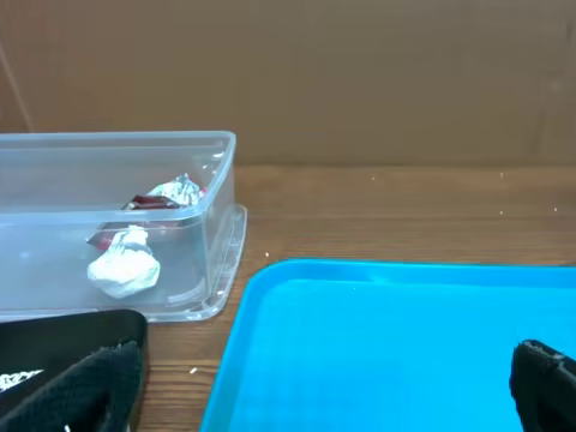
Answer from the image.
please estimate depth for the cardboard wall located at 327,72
544 millimetres
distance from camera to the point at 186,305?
337 millimetres
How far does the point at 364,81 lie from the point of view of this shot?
544 millimetres
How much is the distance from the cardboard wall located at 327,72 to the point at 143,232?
360 millimetres
